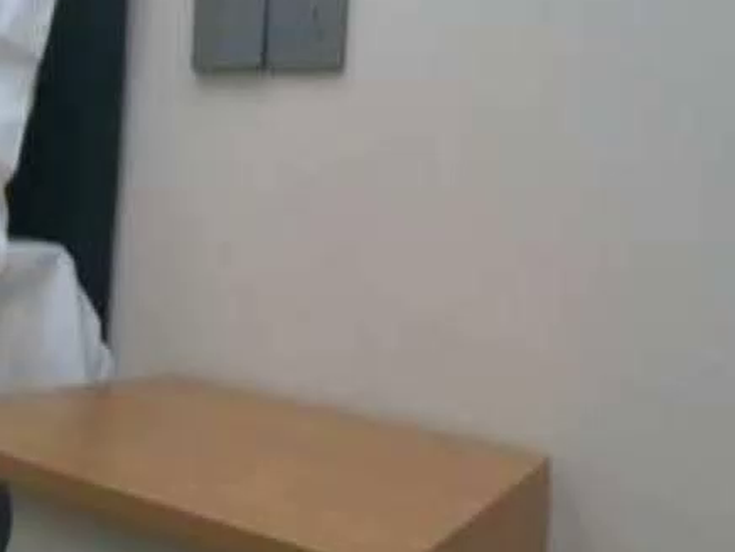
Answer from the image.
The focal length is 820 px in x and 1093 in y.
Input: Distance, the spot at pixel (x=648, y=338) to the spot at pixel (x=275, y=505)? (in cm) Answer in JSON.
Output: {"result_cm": 35.9}
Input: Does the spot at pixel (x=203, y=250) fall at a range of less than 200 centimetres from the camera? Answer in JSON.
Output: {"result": true}
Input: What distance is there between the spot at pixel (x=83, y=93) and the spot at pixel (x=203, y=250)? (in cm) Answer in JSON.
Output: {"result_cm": 18.1}
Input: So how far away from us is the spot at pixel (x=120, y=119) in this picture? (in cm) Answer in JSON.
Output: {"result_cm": 91.9}
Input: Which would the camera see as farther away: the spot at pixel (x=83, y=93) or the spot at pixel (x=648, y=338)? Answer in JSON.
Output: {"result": "spot at pixel (x=83, y=93)"}
